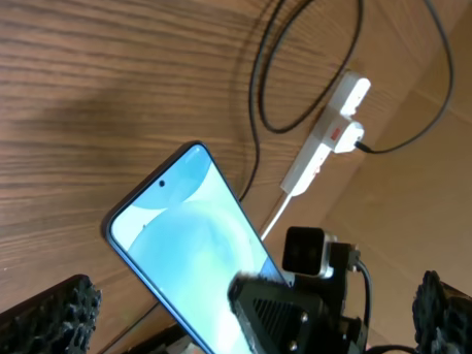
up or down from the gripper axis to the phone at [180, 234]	down
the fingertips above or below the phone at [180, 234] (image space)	below
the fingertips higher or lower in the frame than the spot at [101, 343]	higher
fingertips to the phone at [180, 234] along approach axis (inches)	3
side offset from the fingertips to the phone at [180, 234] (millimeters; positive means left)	42
